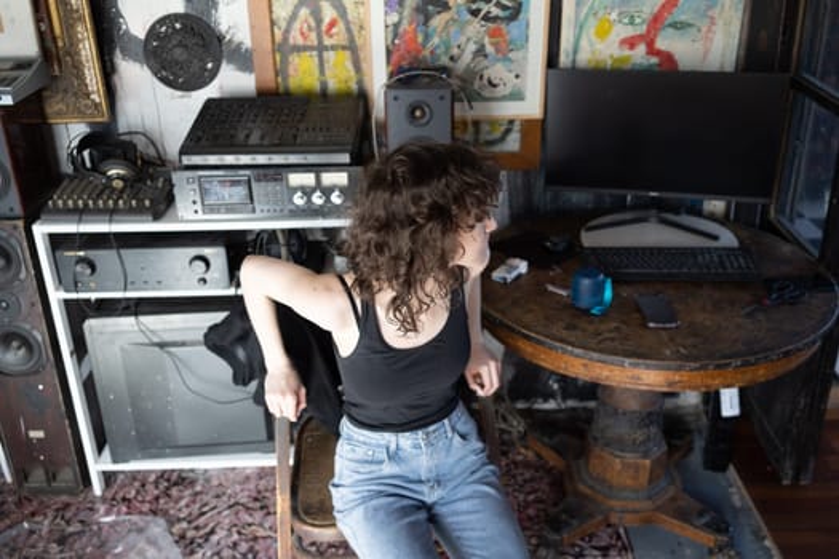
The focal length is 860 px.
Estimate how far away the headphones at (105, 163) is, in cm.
229.1
